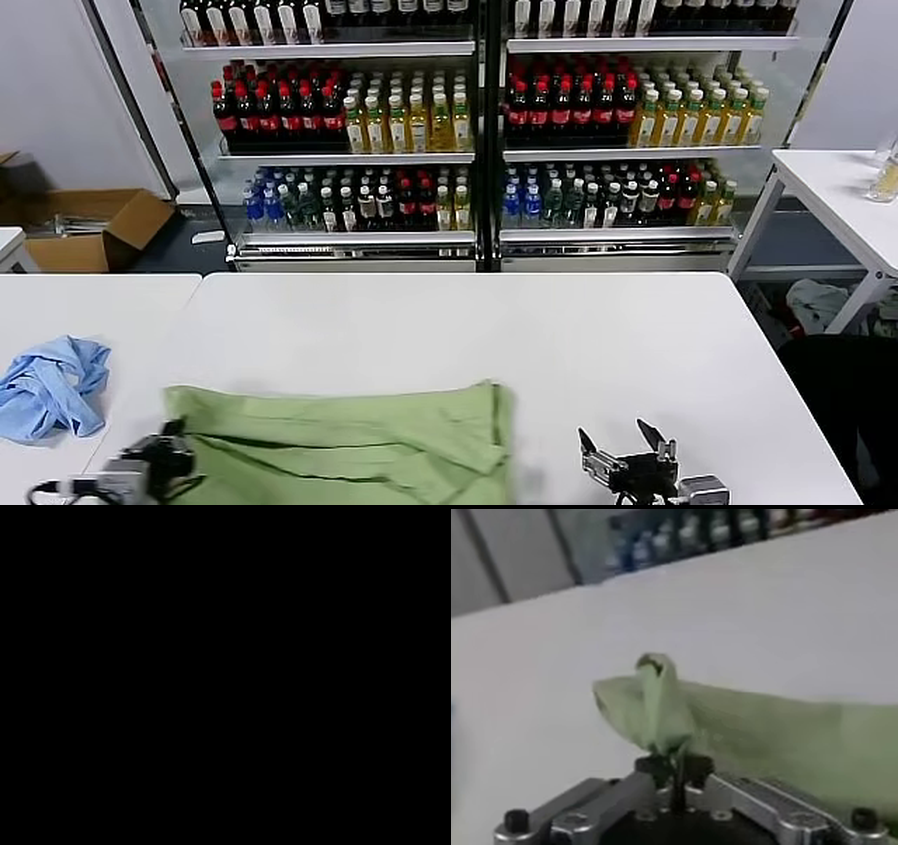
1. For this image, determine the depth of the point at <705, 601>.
51.9cm.
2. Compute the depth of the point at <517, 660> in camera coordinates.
53.6cm.
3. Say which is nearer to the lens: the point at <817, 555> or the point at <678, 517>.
The point at <817, 555>.
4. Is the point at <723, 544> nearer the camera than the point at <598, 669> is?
Nope.
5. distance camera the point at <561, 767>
38.3cm.
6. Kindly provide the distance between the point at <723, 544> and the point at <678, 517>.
19.7cm.
